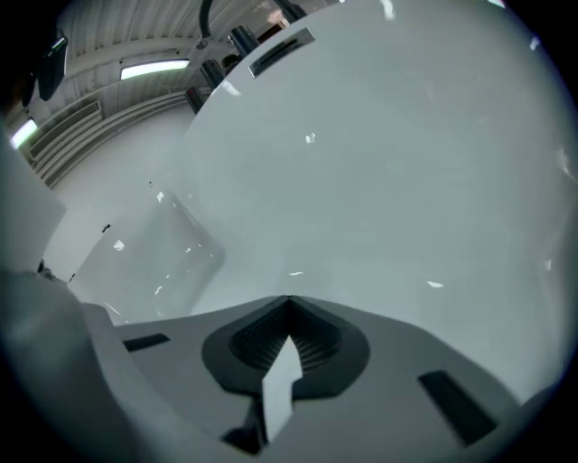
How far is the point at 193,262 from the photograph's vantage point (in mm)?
486

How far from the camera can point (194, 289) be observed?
0.477m

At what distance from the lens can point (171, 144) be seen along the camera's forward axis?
0.871ft

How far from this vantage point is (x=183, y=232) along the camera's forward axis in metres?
0.477

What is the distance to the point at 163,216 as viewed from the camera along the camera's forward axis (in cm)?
46.6

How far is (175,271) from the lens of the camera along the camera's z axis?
474 mm

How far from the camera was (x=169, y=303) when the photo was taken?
0.451 metres
